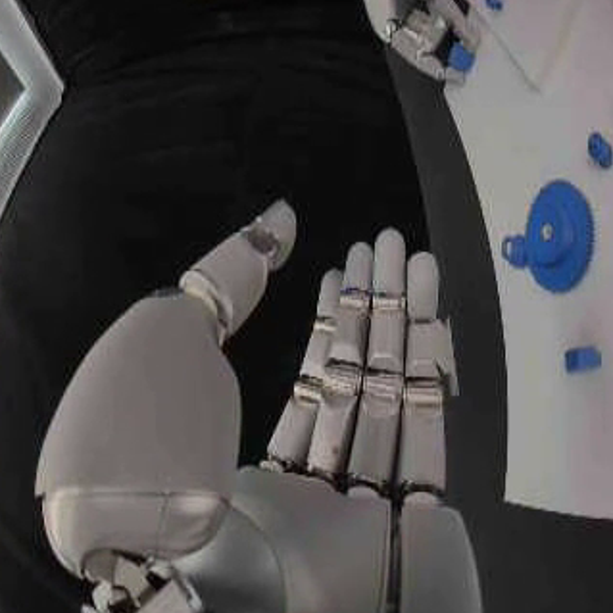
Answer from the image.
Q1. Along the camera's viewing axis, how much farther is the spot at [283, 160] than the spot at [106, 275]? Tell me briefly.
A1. 148 millimetres farther.

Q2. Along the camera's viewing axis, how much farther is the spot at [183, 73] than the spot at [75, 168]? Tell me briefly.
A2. 210 millimetres farther.

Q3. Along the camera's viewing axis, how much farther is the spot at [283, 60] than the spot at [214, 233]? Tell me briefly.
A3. 297 millimetres farther.

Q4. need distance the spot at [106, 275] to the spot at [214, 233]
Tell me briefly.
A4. 305 millimetres or so.

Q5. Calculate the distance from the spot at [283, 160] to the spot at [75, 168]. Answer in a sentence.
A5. I get 781 millimetres.

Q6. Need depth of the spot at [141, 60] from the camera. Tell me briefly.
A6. Roughly 944 millimetres from the viewpoint.

